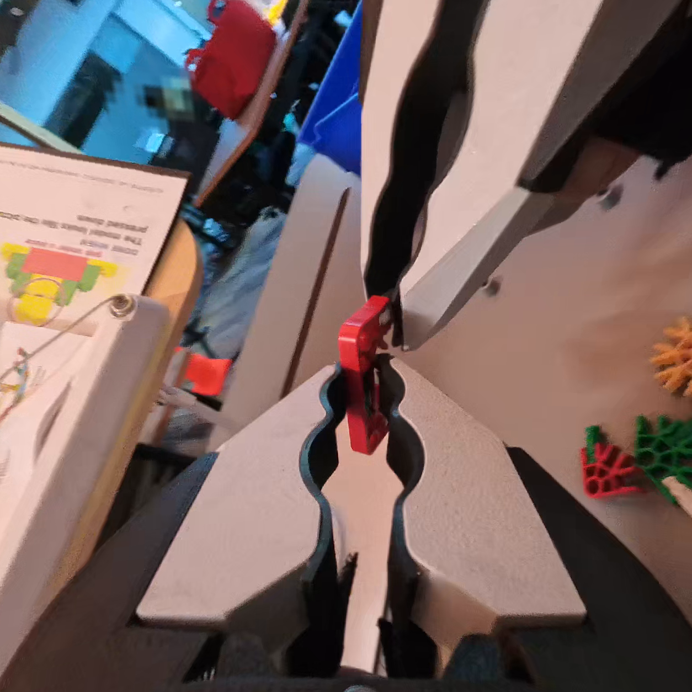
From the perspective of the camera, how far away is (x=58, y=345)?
0.220 metres

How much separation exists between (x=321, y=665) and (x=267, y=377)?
0.327m

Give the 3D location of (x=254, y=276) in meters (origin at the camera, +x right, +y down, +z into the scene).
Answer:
(-0.756, -0.543, 3.901)

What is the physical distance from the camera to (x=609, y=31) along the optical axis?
8.3cm

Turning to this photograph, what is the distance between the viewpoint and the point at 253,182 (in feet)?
8.287

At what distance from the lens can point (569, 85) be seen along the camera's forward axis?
89 mm

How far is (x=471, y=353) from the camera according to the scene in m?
0.275

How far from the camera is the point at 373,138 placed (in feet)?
0.439

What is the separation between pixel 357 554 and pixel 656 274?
221 mm

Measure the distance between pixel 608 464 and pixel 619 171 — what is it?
11.7cm

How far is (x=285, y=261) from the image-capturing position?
0.638 m

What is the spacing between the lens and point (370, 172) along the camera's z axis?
0.137 m

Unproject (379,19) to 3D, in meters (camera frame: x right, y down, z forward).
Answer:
(0.009, -0.083, 0.129)

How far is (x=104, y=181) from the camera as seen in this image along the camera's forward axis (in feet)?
0.888

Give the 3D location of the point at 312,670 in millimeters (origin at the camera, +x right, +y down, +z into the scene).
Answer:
(-18, 174, 216)

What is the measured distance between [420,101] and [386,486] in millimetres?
213

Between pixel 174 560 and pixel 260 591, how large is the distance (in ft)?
0.052
